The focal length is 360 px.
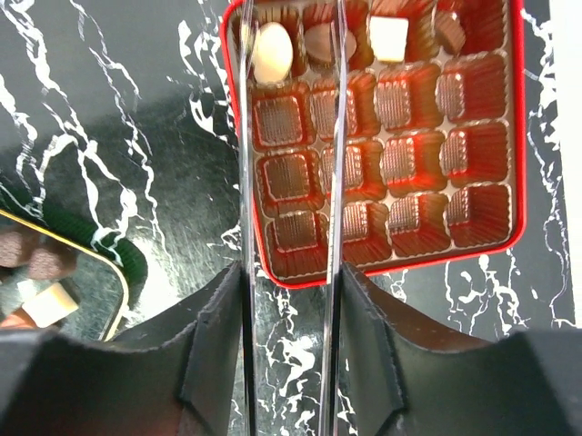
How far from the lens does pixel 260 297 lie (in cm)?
30.2

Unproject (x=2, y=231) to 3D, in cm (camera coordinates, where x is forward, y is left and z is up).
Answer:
(26.4, 21.9, -0.7)

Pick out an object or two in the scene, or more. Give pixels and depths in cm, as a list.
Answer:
- white square [388, 38]: 24.6 cm
- red gridded box [518, 182]: 23.9 cm

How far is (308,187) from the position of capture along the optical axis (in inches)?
11.05

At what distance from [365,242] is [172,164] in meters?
0.16

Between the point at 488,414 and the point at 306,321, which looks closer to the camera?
the point at 488,414

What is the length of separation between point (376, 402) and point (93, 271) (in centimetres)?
27.2

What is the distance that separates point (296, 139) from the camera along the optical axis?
27.2 cm

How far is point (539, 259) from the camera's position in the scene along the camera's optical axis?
0.31m

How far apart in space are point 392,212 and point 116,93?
231 millimetres

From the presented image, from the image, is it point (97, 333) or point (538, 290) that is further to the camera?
point (538, 290)

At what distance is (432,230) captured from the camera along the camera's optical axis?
0.903 feet

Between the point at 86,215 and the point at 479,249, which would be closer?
the point at 479,249

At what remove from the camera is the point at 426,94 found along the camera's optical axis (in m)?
0.25

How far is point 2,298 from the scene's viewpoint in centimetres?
28.3

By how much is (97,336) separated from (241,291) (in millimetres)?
229

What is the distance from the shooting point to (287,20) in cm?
22.4

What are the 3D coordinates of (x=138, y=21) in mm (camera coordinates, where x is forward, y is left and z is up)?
(253, 112, 144)
